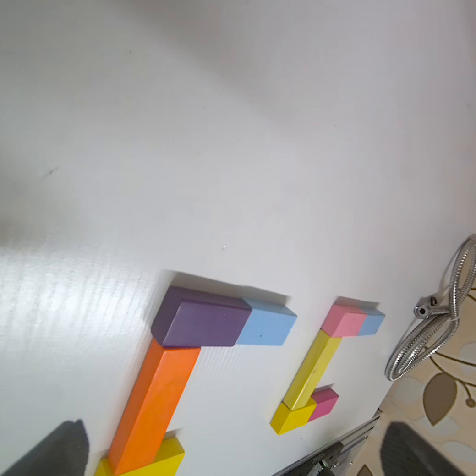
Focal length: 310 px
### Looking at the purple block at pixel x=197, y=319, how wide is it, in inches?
Approximately 1.2 inches

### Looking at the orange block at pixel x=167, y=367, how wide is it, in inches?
Approximately 1.2 inches

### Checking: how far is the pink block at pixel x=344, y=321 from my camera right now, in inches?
Approximately 12.2 inches

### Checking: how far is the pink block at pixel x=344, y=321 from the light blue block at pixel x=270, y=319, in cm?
Approximately 12.2 centimeters

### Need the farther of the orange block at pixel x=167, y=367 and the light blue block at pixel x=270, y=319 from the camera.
The light blue block

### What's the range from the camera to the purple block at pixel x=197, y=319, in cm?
Approximately 17.6 centimeters

